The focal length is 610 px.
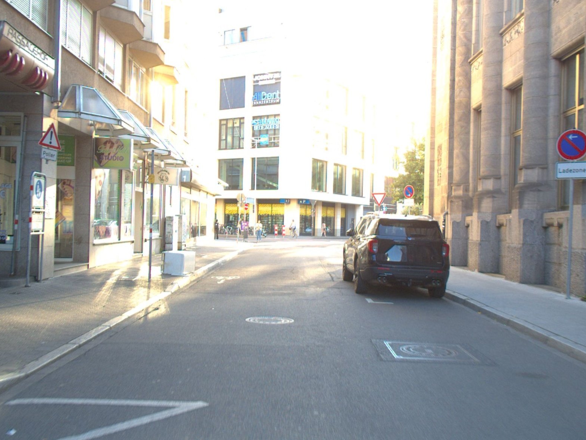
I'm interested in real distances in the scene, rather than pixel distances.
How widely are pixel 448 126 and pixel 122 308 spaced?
15917 mm

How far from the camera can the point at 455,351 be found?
7.51 m

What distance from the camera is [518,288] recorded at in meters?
13.9

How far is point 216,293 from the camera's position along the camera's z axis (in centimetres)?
1307

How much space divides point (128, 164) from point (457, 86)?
12.7 metres

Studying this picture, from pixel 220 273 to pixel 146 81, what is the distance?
8284mm

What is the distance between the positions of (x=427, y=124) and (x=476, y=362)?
20.7 meters

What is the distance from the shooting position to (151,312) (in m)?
10.4

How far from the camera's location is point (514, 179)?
1863cm

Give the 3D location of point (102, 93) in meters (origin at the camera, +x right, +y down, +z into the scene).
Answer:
(-5.28, -3.33, 16.64)

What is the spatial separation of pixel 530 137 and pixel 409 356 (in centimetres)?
1037

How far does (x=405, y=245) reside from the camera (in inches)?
498

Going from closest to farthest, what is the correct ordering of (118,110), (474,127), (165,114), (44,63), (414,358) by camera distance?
(414,358) → (44,63) → (118,110) → (474,127) → (165,114)

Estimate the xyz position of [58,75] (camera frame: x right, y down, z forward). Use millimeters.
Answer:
(-5200, -3048, 13275)

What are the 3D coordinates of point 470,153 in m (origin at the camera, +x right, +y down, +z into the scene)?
(6.41, -2.30, 22.18)

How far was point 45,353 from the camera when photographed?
681 cm

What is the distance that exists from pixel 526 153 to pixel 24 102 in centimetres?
1215

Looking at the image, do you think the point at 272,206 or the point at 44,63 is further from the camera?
the point at 272,206

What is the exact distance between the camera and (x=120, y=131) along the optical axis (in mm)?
15883

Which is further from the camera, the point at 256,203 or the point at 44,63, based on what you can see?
the point at 256,203

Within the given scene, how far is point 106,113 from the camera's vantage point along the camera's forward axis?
13942 millimetres

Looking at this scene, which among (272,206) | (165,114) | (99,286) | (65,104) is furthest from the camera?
(272,206)

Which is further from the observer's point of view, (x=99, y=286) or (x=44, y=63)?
(x=99, y=286)
